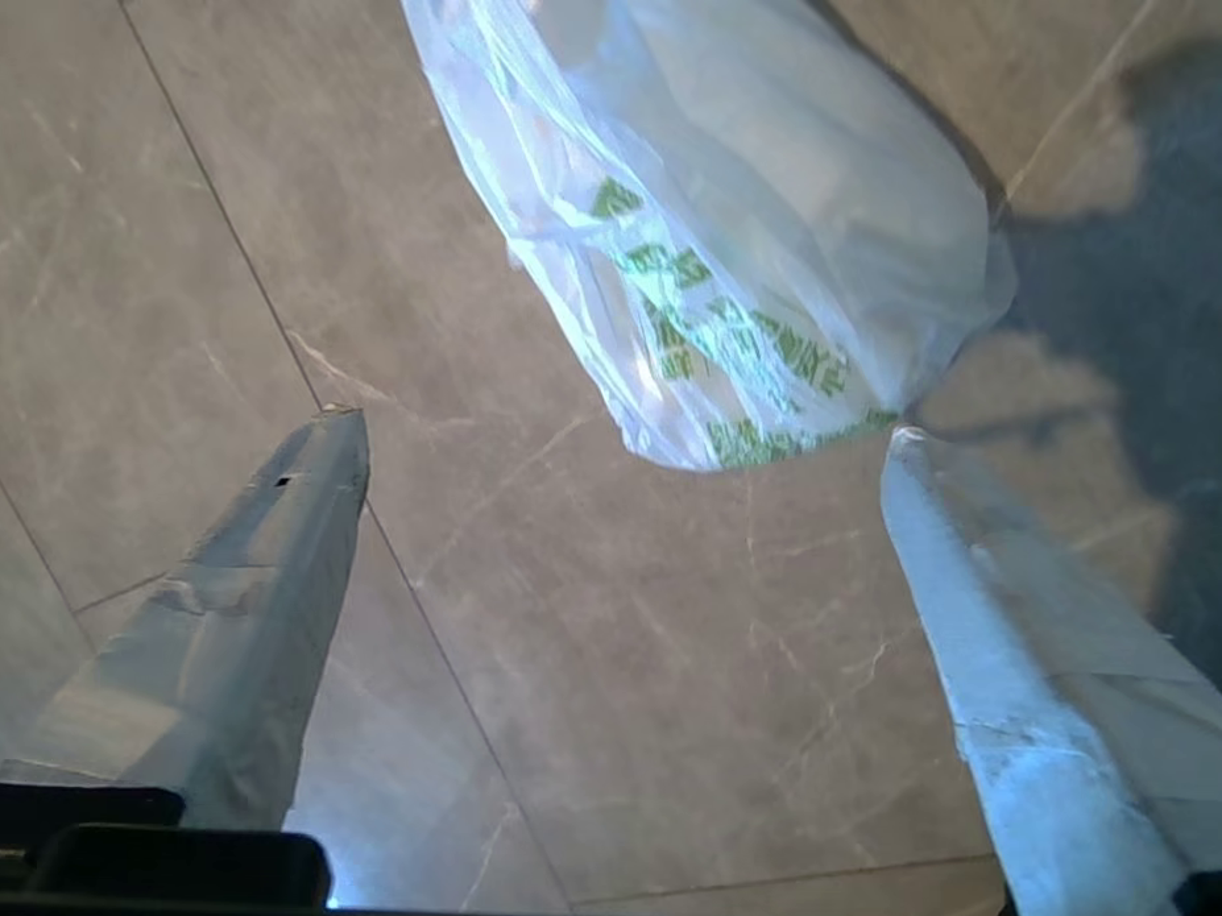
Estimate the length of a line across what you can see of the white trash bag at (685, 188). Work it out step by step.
Physical span ~ 19.4 cm
Opposite edges: (534, 280), (880, 71)
Apparent span = sqrt((880 - 534)**2 + (280 - 71)**2) = 404 px
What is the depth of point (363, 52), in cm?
59.4
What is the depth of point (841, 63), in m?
0.391
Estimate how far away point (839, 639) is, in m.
0.598
